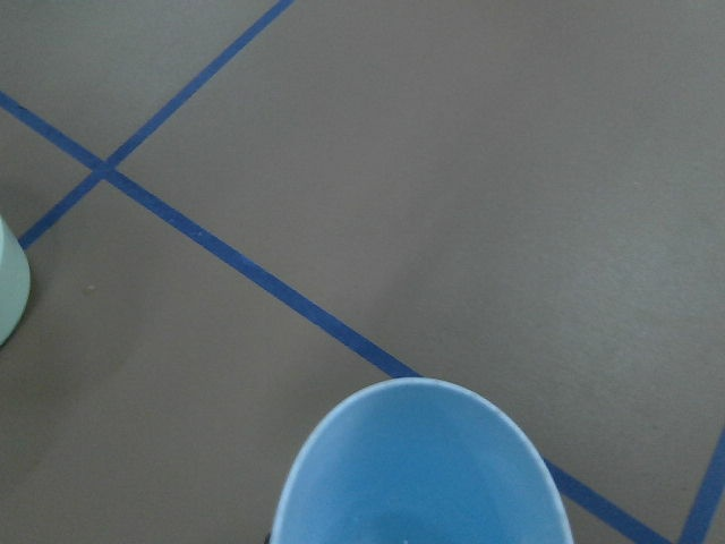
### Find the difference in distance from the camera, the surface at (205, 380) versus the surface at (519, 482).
0.15 meters

